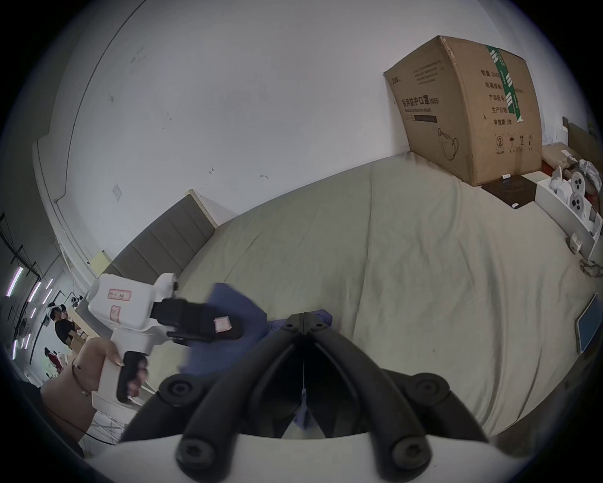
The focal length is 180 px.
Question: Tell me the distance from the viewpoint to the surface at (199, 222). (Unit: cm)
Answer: about 120.0 centimetres

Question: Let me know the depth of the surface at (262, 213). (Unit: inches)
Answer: about 40.3 inches

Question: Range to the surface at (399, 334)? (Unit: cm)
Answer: about 23.3 centimetres

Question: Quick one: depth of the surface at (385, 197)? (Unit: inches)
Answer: about 22.1 inches

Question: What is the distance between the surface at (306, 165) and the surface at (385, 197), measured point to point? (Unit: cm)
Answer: about 62.0 centimetres

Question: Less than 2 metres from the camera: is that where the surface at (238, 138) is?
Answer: yep

